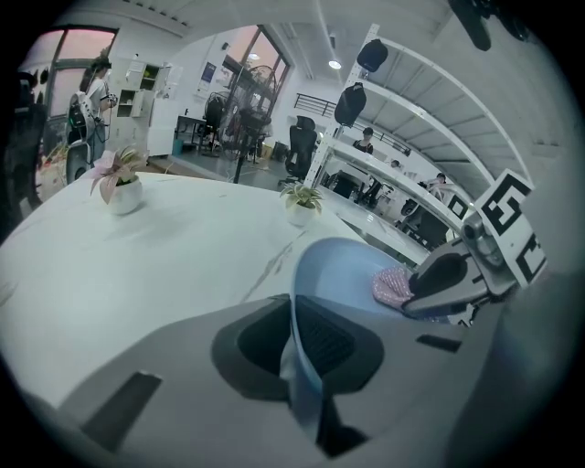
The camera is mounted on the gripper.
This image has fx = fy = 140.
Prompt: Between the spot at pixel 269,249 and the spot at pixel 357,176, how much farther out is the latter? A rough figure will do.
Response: 1.62 metres

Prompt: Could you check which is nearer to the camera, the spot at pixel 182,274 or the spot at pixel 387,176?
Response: the spot at pixel 182,274

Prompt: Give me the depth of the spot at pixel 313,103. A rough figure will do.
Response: 3.07 metres

